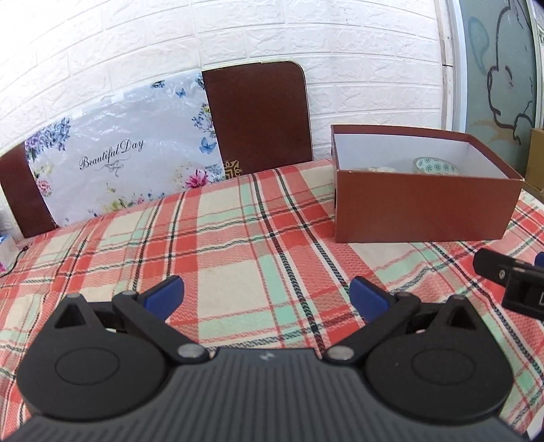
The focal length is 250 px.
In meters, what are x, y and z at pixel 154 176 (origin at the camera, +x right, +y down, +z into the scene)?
(-0.234, -0.089, 0.500)

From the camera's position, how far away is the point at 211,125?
0.48m

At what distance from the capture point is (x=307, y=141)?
1.755 ft

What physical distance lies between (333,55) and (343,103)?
11.8 centimetres

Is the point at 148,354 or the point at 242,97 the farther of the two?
the point at 242,97

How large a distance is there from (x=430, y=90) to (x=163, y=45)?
697 mm

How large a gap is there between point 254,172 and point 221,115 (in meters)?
0.14

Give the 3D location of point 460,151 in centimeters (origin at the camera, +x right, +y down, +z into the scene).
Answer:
(35.9, -12.2, 35.1)

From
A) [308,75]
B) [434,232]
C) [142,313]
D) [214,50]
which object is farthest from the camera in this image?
[308,75]

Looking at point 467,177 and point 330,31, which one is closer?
point 467,177

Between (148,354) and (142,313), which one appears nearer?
(148,354)

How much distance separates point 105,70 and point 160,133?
0.20 meters

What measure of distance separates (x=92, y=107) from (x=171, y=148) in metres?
0.21

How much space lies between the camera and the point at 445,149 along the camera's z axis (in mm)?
359

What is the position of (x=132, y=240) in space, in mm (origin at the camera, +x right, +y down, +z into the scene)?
(-219, 37, 378)

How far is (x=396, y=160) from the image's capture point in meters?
0.40

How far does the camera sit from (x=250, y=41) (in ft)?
1.40

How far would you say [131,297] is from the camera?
8.7 centimetres

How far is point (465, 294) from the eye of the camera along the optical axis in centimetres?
19.8

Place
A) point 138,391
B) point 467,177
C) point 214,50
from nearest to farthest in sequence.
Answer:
point 138,391, point 467,177, point 214,50

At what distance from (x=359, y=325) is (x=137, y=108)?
0.51 meters

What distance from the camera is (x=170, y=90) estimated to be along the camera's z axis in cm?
42.7

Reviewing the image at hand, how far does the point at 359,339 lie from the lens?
6.4 cm
